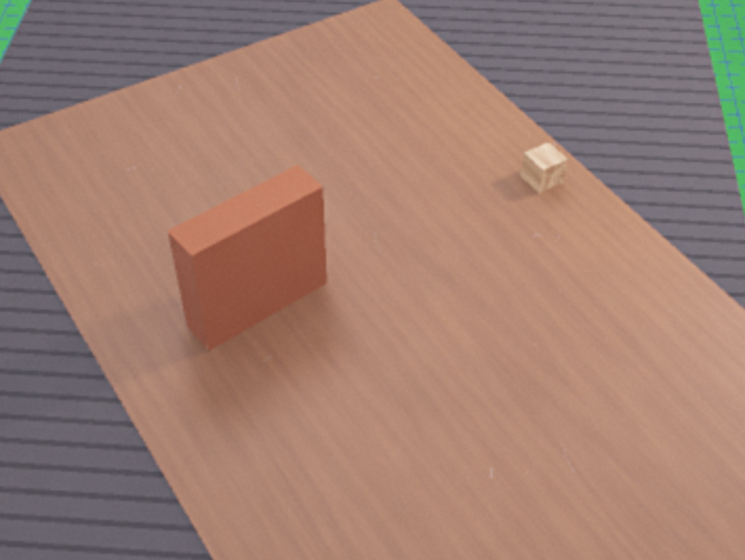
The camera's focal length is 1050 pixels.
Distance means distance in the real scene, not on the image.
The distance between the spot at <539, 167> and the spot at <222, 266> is 9.0 inches.
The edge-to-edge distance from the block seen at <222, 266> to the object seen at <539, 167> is 6.2 inches.
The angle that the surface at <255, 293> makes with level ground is 90 deg.
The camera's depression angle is 47 deg.
